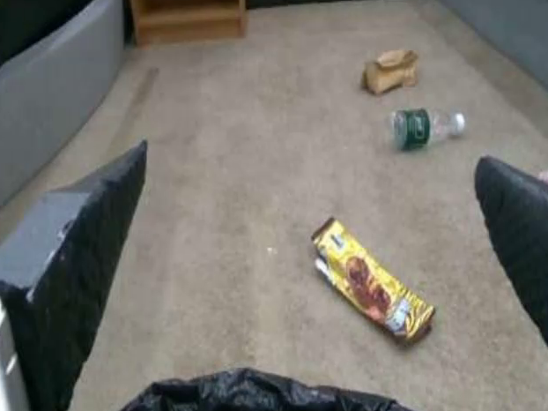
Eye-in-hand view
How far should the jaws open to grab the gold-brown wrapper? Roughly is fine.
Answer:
3 inches
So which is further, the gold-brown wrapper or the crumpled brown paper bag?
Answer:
The crumpled brown paper bag
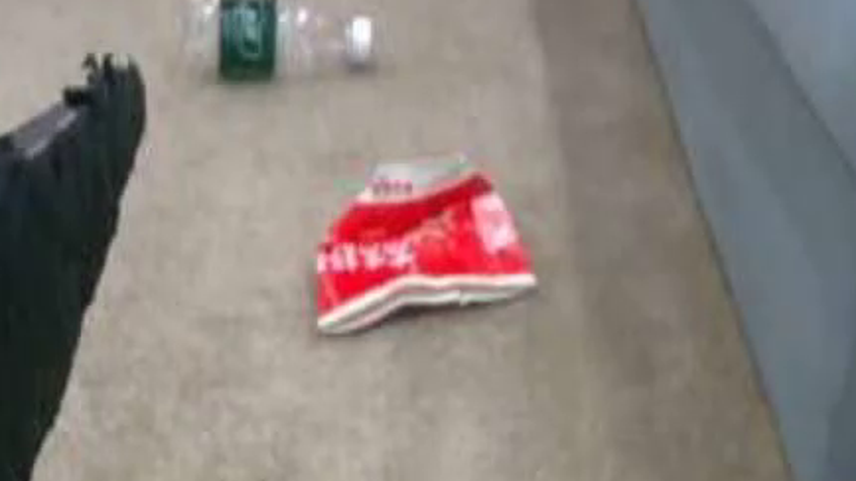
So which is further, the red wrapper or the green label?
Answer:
The green label
